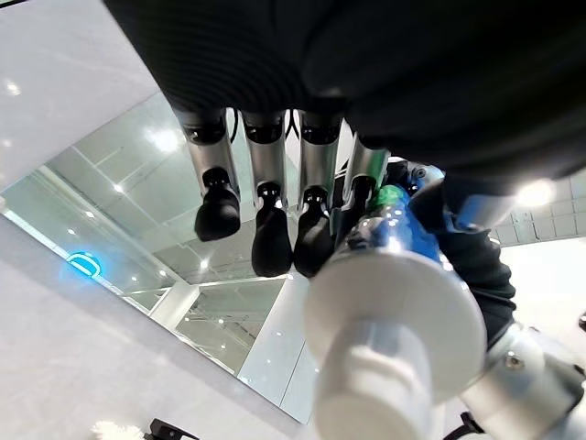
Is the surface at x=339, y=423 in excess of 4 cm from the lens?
yes
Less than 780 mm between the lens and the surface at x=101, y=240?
yes
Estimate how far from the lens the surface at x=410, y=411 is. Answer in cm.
~6.8 cm
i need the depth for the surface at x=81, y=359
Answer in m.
~0.458 m
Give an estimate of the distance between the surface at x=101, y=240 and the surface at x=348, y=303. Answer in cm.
~54.8 cm
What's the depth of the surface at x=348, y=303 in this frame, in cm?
~9.2 cm
